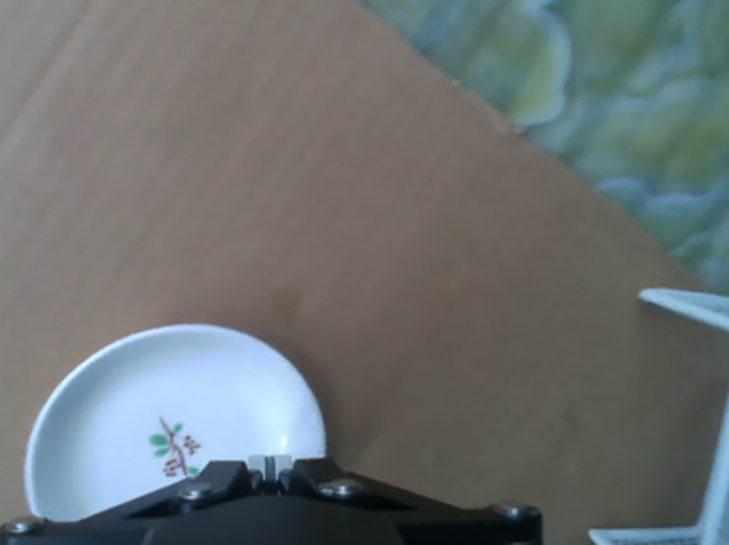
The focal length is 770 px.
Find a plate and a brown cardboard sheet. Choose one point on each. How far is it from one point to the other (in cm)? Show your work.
Plate: at (187, 398), depth ≈ 24.9 cm
Brown cardboard sheet: at (184, 153), depth ≈ 26.0 cm
Offset across the image ≈ 8.1 cm
Depth offset = 26.0 - 24.9 = 1.1 cm
Straight-line distance = √(offset across the image² + depth offset²) = √(8.1² + 1.1²) = 8.2 cm
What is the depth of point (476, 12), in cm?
28.2
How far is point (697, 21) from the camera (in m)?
0.305
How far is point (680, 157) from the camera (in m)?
0.316
